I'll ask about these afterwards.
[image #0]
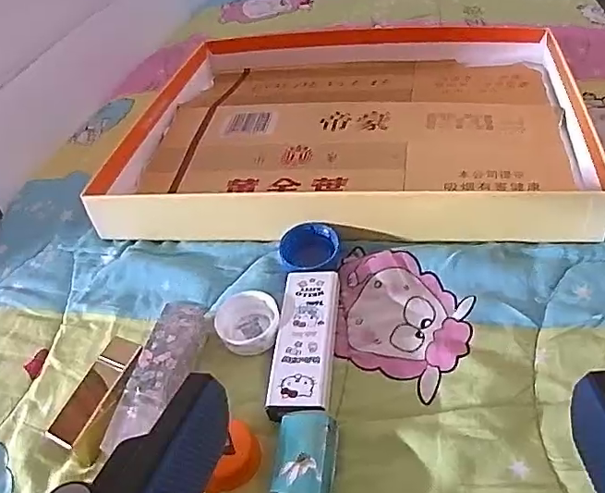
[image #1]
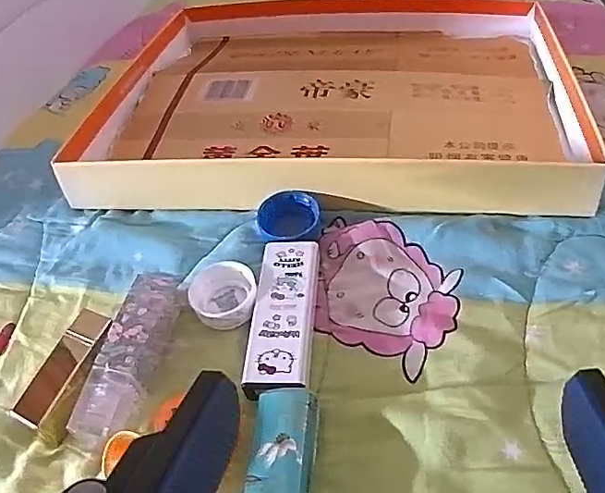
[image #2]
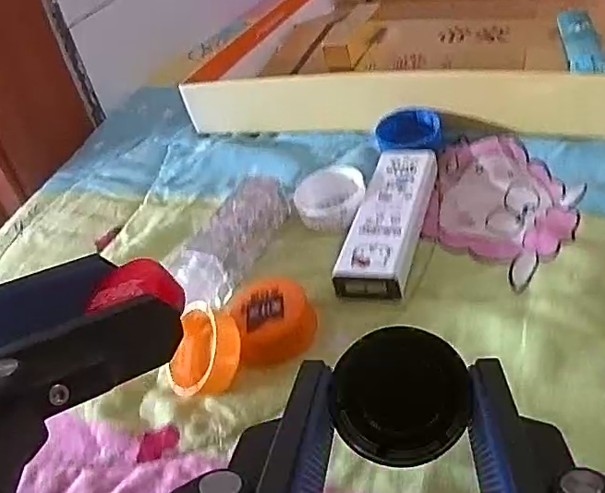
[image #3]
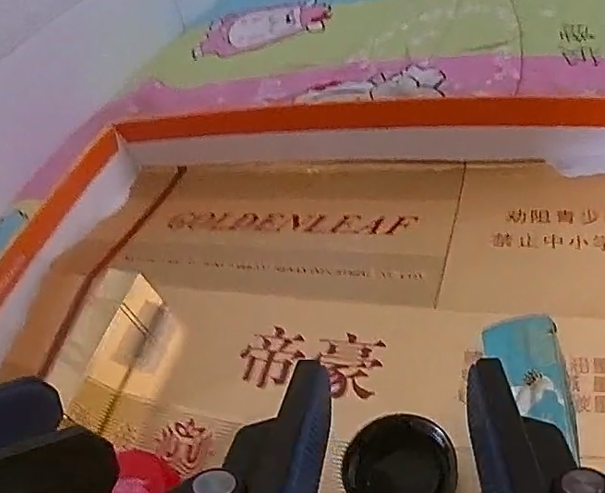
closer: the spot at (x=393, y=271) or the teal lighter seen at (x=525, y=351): the teal lighter seen at (x=525, y=351)
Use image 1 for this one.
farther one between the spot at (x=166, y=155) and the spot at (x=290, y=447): the spot at (x=166, y=155)
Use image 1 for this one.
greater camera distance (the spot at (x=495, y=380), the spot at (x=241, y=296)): the spot at (x=241, y=296)
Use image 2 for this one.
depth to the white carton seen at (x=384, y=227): 8.3 in
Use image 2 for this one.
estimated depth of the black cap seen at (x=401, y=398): 4.5 in
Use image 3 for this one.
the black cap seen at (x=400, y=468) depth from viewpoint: 5.5 in
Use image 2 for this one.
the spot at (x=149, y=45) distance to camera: 17.3 in
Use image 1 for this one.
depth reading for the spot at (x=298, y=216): 11.2 in
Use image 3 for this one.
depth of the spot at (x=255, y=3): 19.9 in
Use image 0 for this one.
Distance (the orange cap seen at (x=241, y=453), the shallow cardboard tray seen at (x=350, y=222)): 5.3 in
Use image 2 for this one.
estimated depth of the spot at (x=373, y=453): 4.5 in
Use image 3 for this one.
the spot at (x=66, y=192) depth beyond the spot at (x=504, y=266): 3.1 in
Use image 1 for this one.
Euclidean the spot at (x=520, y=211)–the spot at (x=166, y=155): 8.3 in
